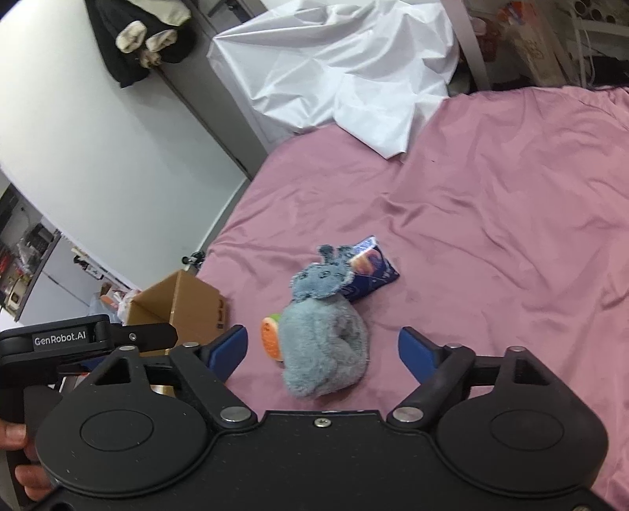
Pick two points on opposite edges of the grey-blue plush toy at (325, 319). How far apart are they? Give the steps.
True size ≈ 7.5 cm
Edge pixels: (278, 325), (359, 316)
Size in the image = √((359 - 278)² + (325 - 316)²) = 81 px
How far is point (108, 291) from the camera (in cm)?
150.7
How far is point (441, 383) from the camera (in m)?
0.068
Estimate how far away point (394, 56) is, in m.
0.528
